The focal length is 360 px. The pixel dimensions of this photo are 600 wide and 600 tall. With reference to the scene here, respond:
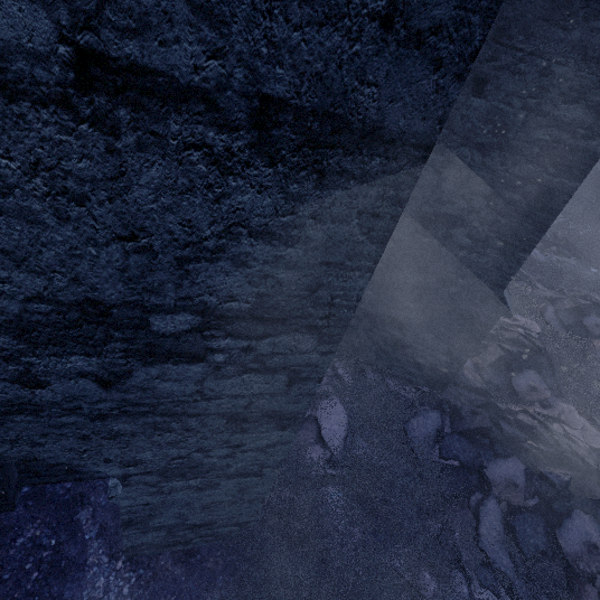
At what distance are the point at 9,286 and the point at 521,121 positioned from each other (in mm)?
4510

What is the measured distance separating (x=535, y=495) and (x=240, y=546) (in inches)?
140

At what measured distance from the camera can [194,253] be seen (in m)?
1.43

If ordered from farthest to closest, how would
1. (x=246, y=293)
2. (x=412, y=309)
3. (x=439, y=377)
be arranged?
1. (x=439, y=377)
2. (x=412, y=309)
3. (x=246, y=293)

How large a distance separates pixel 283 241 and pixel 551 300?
34.4ft

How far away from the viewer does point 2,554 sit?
10.6ft

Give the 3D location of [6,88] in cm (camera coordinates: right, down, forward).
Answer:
(-82, -59, 92)

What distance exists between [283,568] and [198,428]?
7.12 ft

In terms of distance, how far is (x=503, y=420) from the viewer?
5.51m

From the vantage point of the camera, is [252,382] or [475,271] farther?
[475,271]

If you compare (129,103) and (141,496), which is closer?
(129,103)

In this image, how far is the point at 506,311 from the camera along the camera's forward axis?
4742 mm

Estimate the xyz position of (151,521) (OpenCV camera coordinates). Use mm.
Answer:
(-1251, 1839, 3067)

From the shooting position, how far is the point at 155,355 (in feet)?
5.80

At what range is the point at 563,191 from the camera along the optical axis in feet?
12.7

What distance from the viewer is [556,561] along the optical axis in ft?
14.6

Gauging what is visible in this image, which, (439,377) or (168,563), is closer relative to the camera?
(168,563)

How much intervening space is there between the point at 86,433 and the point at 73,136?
171 centimetres

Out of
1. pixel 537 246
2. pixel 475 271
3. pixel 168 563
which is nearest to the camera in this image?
pixel 168 563

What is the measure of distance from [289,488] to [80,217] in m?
3.88

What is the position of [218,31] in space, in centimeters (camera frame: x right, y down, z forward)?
(-23, -76, 96)

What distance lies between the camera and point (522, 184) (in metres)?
3.97

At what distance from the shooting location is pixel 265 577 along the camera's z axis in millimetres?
3642
